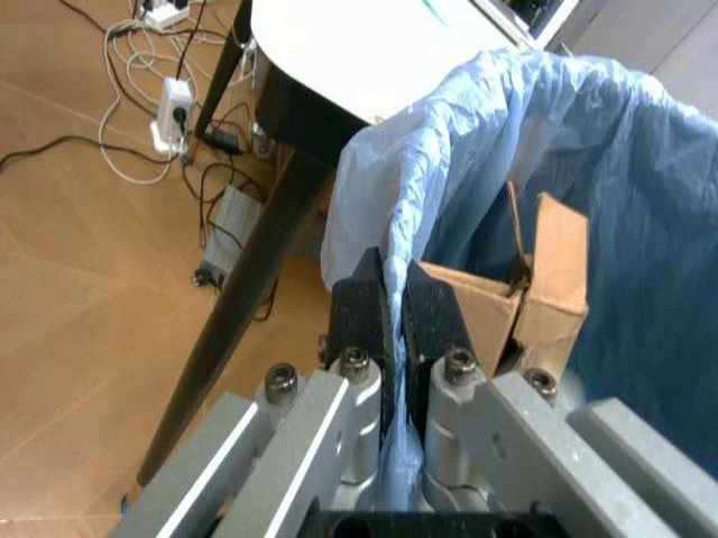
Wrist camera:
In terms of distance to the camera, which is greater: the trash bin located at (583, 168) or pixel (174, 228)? Pixel (174, 228)
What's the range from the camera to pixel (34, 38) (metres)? Roughly 1.039 m
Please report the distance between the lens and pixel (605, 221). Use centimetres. Roughly 21.8 cm
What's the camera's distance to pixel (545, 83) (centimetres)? Roughly 19.6 cm
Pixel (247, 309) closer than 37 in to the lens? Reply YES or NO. YES
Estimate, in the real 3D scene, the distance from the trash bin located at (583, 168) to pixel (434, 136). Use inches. Roughly 4.8 in
